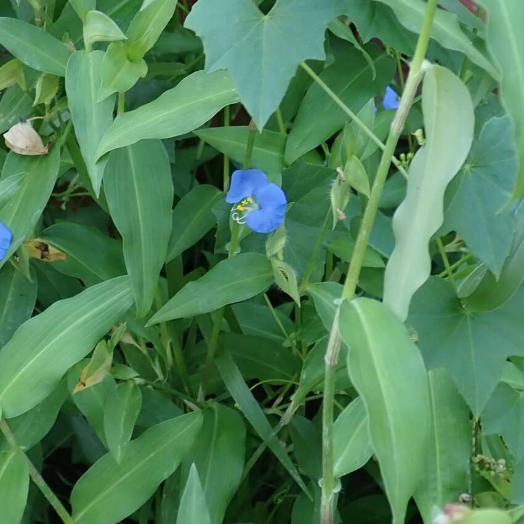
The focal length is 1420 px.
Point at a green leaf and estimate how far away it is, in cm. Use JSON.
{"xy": [428, 186], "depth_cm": 39.5}
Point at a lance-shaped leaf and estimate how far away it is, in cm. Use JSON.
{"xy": [388, 399], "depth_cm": 40.3}
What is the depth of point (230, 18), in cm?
44.4
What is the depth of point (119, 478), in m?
0.539
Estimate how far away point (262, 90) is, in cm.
43.6
